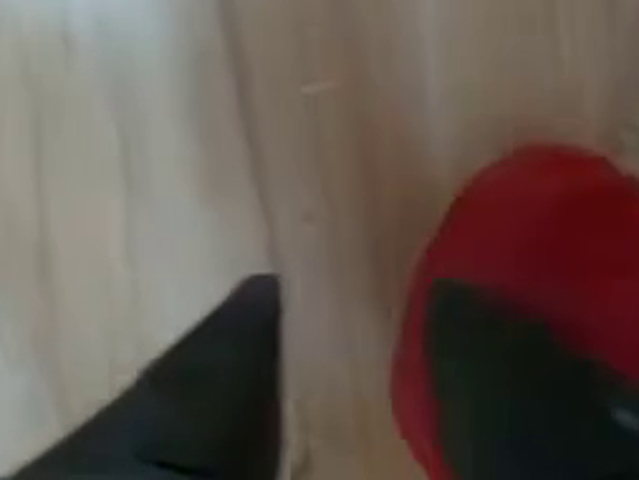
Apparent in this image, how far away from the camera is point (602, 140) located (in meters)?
0.156

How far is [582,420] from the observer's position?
0.229ft

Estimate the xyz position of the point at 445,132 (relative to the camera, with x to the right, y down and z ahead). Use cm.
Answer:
(2.3, -2.0, 15.3)

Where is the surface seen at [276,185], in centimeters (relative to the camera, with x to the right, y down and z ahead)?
(-0.8, -1.0, 15.3)

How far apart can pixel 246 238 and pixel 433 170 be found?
1.48 inches

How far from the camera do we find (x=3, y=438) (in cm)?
16.7

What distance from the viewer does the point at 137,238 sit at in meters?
0.154

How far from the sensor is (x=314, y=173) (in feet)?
0.502

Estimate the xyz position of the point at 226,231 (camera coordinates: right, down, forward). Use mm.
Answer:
(-18, -2, 155)

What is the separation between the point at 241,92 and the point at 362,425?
0.242ft

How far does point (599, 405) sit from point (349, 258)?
0.090m

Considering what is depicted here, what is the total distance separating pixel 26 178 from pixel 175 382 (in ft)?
0.285

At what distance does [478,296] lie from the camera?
100mm

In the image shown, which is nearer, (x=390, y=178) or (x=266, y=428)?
(x=266, y=428)

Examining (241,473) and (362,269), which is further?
(362,269)

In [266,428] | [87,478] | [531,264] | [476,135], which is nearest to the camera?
[87,478]

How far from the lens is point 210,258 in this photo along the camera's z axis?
0.157 m

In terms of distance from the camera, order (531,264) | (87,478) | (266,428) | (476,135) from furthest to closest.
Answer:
(476,135) > (531,264) > (266,428) > (87,478)

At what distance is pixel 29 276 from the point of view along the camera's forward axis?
0.509ft

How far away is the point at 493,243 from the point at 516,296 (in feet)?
0.041

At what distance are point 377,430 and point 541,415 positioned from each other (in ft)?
0.345

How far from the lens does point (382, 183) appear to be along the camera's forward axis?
15.5 centimetres
